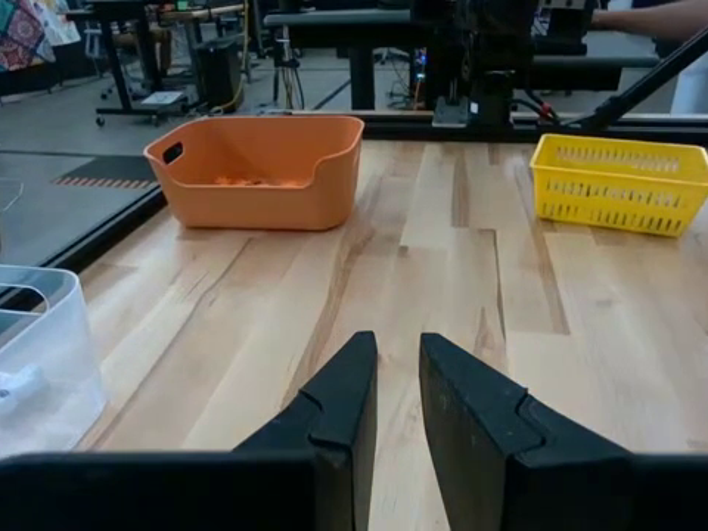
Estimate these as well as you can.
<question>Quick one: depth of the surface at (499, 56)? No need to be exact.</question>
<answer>~63cm</answer>
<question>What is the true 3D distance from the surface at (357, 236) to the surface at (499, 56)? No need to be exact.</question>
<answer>~36cm</answer>
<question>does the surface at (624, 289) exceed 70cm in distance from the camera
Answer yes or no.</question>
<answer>No</answer>
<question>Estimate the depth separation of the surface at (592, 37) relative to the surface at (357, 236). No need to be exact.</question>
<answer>~59cm</answer>
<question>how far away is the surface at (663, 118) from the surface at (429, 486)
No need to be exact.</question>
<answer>~71cm</answer>
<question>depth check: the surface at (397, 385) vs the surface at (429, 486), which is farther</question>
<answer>The surface at (397, 385)</answer>
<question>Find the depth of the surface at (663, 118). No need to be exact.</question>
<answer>~70cm</answer>
